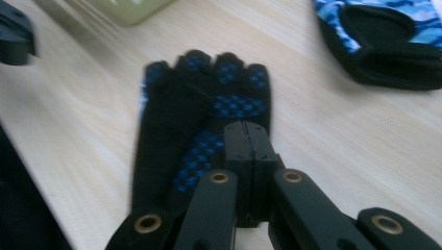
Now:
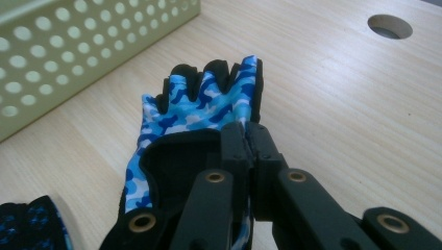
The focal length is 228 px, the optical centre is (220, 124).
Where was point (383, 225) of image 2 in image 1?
on the gripper
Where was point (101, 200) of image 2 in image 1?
[260, 53]
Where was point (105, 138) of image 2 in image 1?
[246, 10]
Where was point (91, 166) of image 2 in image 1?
[240, 30]
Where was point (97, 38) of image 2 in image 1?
out of view
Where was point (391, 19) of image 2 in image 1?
out of view
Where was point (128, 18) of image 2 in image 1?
out of view
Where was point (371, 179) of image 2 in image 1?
out of view
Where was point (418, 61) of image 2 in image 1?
out of view
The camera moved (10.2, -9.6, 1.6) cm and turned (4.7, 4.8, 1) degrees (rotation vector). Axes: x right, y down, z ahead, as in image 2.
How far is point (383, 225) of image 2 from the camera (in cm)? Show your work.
In image 1: it moves with the camera, so can't triangulate
Depth by eye ≈ 5.3 cm
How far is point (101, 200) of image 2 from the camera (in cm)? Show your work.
In image 1: (260, 53)
Lens distortion: small
Corrected for the turn = (260, 53) rotated by (-4.7, -4.8, -1) degrees = (239, 73)
Parallax in x = 239 - 101 = 138 px
Pixels from centre = 239 - 220 = 19 px
Depth = (focal length × move right - pixels from centre × move ahead) / parallax = (228 × 10.2 - 19 × 1.6) / 138 = (2325.6 - 30.4) / 138 = 2295.2 / 138 = 16.6 cm
